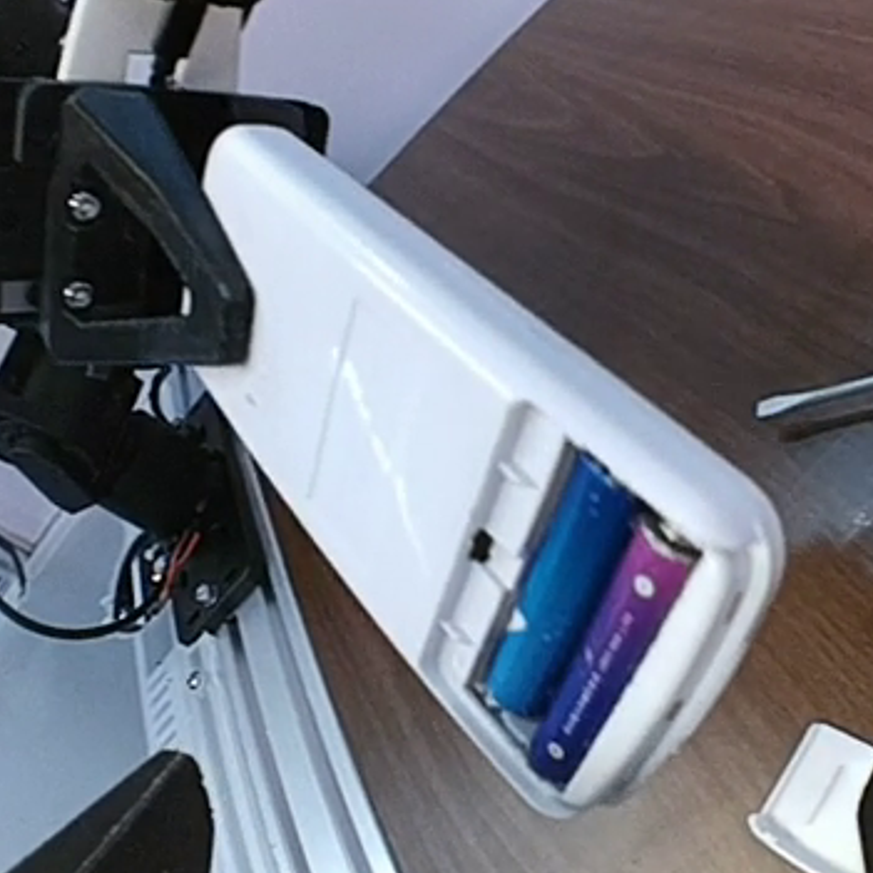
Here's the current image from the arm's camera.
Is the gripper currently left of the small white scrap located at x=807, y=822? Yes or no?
yes
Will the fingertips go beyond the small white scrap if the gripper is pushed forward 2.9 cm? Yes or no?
no
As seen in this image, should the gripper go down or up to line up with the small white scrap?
down
